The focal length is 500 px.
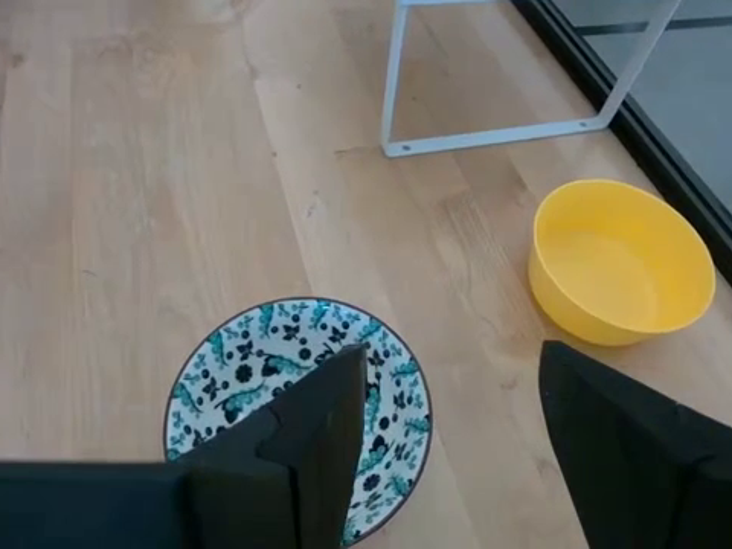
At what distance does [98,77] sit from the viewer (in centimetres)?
42.5

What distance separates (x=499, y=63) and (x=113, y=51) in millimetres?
353

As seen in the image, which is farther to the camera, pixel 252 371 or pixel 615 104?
pixel 615 104

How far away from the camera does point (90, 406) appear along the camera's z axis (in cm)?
27.8

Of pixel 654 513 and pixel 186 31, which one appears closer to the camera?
pixel 654 513

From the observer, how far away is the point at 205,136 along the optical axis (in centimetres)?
39.7

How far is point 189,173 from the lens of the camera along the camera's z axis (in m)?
0.38

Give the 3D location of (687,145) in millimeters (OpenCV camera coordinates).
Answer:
(1178, -473, 1731)

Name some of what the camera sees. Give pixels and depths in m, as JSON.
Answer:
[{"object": "speckled bowl", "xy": [263, 380], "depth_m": 0.273}]

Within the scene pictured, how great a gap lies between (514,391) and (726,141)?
201.8 centimetres

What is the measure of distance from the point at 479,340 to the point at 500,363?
2.0 centimetres

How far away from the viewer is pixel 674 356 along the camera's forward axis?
0.32 meters

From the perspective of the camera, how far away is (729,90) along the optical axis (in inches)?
76.42

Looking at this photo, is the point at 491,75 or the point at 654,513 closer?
the point at 654,513

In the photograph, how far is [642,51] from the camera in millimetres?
376

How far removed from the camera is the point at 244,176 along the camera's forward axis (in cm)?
37.6

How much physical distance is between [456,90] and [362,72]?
0.289ft

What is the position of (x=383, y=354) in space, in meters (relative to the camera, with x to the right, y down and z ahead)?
(0.010, 0.042, 0.258)
